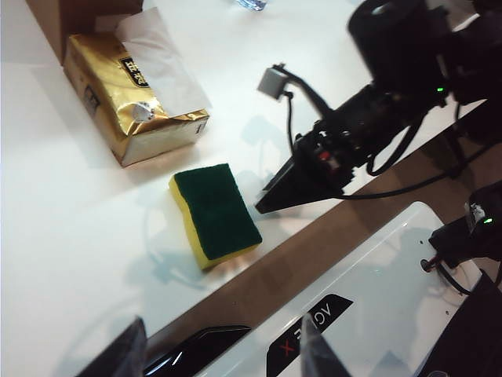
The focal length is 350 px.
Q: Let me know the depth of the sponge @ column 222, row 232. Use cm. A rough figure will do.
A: 38 centimetres
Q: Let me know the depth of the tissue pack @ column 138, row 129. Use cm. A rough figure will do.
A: 36 centimetres
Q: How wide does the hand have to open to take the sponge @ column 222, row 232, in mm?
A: 70 millimetres
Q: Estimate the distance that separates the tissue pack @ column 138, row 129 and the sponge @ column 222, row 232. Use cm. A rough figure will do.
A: 13 centimetres
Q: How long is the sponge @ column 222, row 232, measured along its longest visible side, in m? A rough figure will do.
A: 0.11 metres
